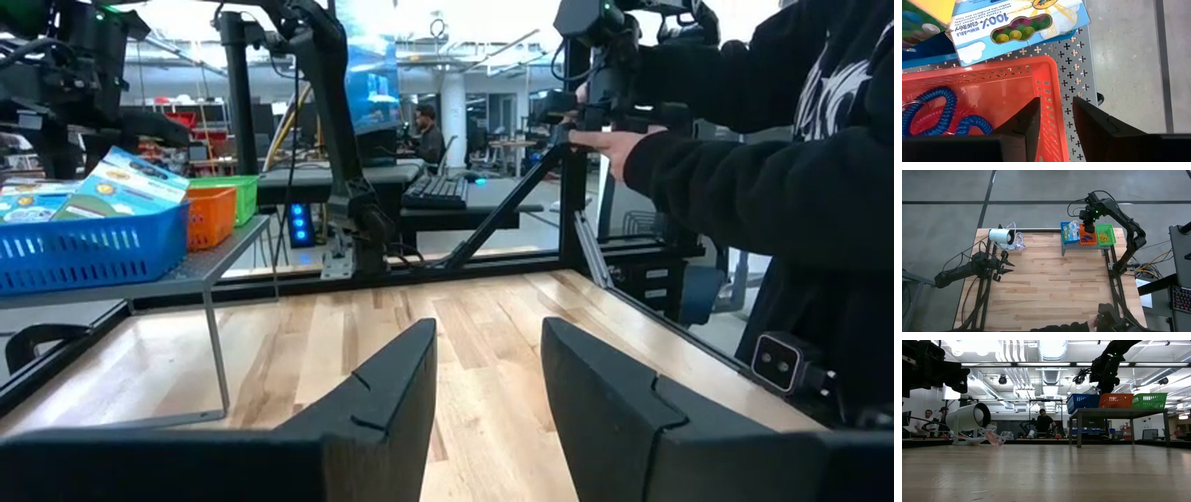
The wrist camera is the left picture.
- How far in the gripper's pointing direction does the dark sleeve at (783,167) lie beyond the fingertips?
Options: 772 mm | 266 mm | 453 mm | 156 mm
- 266 mm
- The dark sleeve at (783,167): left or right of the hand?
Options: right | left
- right
